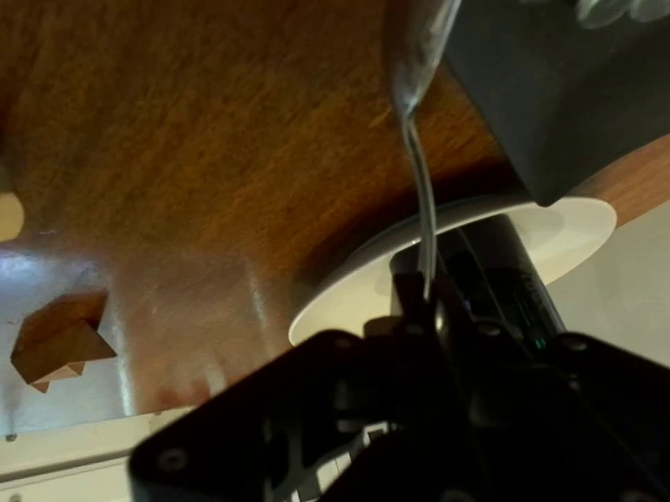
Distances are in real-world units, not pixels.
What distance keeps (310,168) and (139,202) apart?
0.071 m

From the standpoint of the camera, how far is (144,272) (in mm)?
256

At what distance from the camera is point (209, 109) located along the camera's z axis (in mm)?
171

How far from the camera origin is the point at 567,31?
0.171 m

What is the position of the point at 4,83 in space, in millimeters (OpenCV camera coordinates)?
(-91, -46, 140)

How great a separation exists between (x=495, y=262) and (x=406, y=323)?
0.562 ft

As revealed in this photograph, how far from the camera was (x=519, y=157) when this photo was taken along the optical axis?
0.679ft

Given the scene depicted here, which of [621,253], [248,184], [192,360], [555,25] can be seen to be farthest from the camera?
[621,253]

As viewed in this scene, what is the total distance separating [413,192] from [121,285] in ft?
0.517

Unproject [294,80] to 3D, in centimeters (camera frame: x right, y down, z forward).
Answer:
(-1.4, -5.7, 17.1)

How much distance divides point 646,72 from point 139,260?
0.738 feet

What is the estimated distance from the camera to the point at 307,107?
0.185 metres

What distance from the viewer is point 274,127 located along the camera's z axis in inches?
7.42

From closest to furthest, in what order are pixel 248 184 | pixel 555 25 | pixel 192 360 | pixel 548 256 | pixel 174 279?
pixel 555 25 → pixel 248 184 → pixel 174 279 → pixel 548 256 → pixel 192 360

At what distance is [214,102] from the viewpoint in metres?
0.169

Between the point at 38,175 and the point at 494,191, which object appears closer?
the point at 38,175

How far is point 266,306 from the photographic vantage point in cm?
34.6

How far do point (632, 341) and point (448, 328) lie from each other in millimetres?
1761

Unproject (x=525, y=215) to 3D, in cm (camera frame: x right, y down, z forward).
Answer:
(11.7, -2.2, 31.8)

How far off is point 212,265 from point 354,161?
0.324ft

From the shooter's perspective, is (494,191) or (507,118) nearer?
(507,118)

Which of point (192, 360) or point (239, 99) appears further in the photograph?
point (192, 360)

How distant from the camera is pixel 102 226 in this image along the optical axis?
211 millimetres
